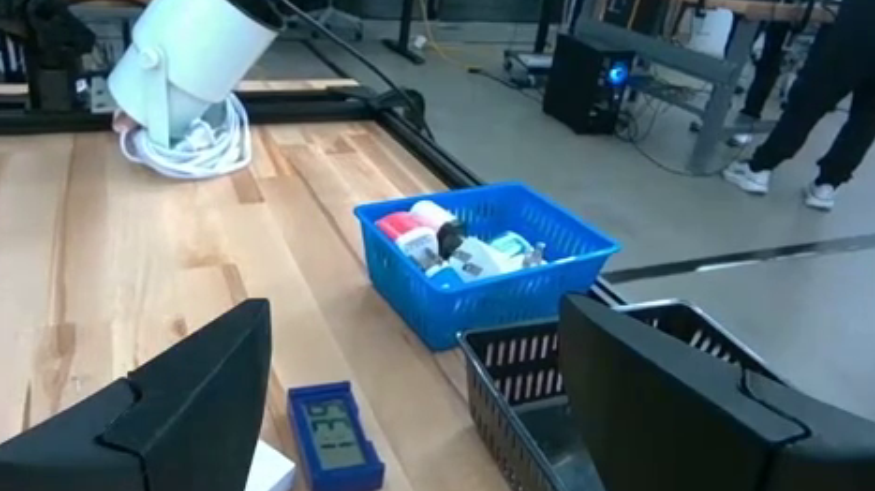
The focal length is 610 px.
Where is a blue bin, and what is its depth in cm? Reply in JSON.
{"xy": [499, 208], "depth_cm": 48.7}
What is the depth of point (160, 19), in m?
0.563
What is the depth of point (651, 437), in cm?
7.7
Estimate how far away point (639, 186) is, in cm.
289.5
